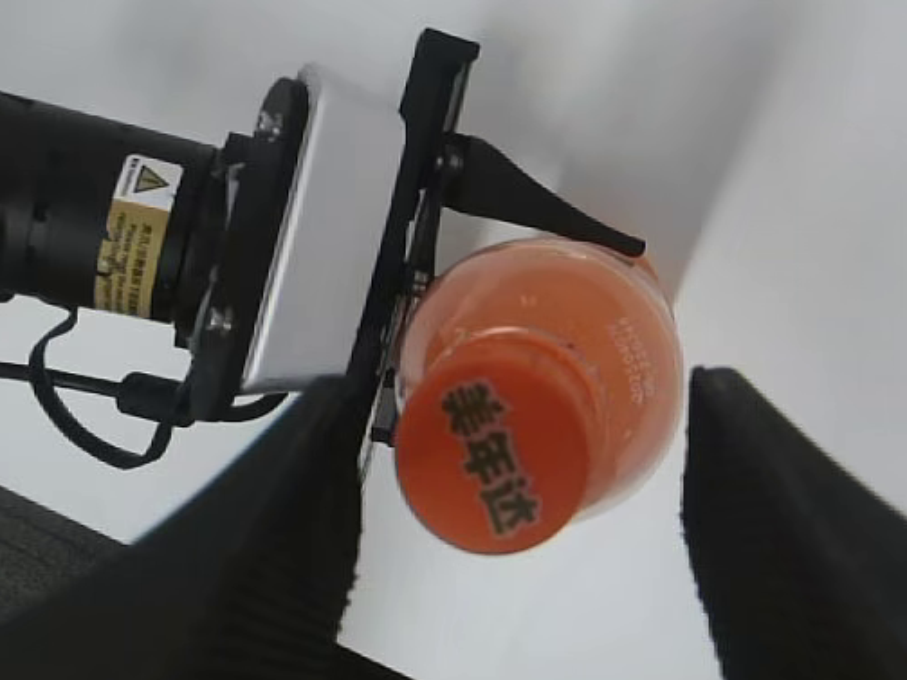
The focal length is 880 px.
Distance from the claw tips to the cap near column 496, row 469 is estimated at 0.7 centimeters.
